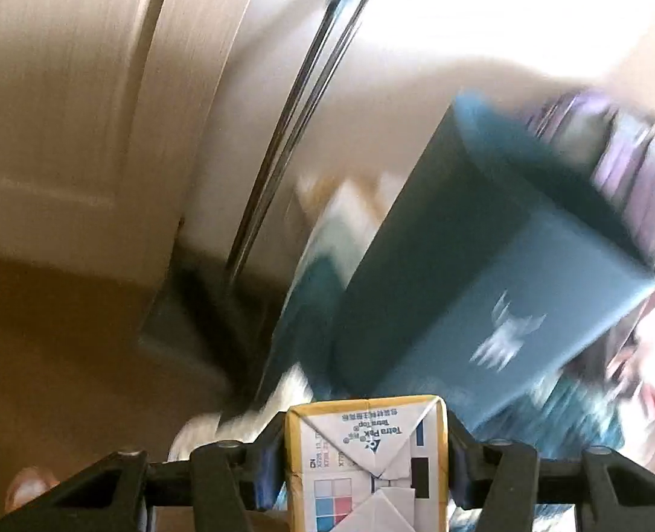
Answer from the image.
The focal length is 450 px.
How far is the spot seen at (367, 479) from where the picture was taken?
Around 0.11 meters.
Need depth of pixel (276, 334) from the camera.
Around 0.57 meters.
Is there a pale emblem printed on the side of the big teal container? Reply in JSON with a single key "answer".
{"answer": "yes"}
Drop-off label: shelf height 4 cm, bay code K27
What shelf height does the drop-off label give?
4 cm
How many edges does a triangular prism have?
Nine edges
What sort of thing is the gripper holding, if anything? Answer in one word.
Package
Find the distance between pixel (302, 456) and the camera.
Around 0.11 meters.
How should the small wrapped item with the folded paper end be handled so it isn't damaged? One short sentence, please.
Grip it gently by its sides so the folded paper wrapping doesn't crush or tear.
